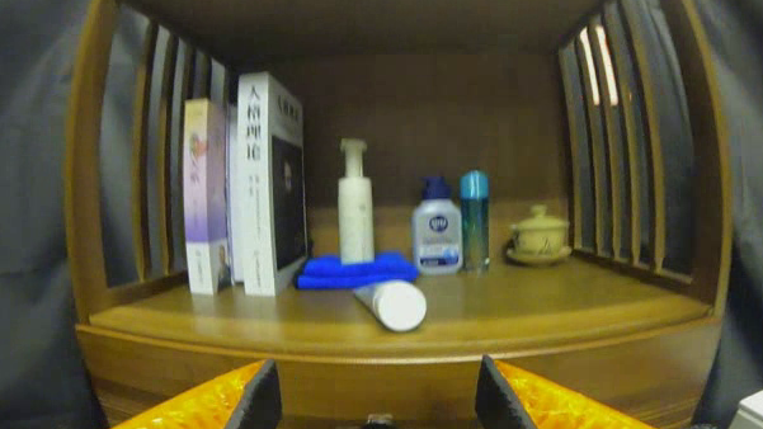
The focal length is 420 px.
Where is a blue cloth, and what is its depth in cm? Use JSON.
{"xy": [328, 273], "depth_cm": 44.5}
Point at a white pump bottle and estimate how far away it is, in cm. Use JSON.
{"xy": [356, 220], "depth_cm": 50.5}
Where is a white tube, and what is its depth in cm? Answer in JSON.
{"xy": [395, 298], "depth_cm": 29.1}
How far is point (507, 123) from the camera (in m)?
0.60
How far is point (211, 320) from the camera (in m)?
0.32
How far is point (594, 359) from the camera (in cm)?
24.0
